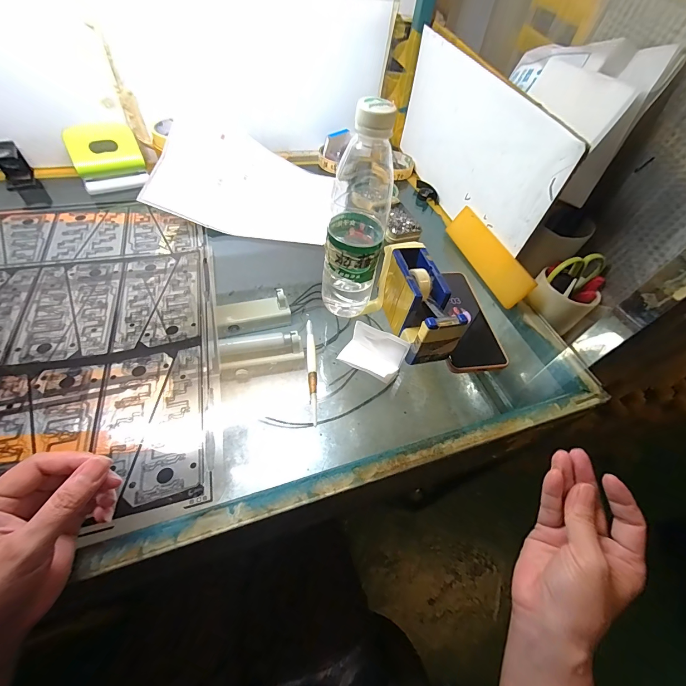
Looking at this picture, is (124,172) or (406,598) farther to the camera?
(406,598)

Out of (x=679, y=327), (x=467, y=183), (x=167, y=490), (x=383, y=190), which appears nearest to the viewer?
(x=167, y=490)

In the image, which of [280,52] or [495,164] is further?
[280,52]

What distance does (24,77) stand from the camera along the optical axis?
0.63m

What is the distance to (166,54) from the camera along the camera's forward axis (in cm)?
52.0

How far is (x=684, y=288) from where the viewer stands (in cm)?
30.6

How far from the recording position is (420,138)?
64.5 centimetres

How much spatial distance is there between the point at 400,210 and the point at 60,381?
0.54 meters

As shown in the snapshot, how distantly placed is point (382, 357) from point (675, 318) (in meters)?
0.32

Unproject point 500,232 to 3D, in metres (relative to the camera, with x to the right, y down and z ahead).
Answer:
(0.236, -0.165, 0.477)

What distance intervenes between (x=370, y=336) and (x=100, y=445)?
0.28m

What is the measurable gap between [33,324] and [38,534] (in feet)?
0.90

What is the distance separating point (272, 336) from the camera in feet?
1.68

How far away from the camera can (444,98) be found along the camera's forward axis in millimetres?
547

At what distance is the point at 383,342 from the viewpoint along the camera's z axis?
366 mm

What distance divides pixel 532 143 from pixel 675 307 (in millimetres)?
246

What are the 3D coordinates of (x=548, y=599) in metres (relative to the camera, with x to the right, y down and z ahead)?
(0.154, 0.193, 0.239)

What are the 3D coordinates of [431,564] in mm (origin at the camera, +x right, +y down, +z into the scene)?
(262, 656, 947)

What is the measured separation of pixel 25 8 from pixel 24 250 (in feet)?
1.77

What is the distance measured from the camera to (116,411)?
0.32 metres

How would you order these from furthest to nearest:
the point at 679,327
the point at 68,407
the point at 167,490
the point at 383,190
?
1. the point at 383,190
2. the point at 679,327
3. the point at 68,407
4. the point at 167,490

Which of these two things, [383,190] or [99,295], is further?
[383,190]

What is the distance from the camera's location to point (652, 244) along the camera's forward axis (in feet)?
1.29
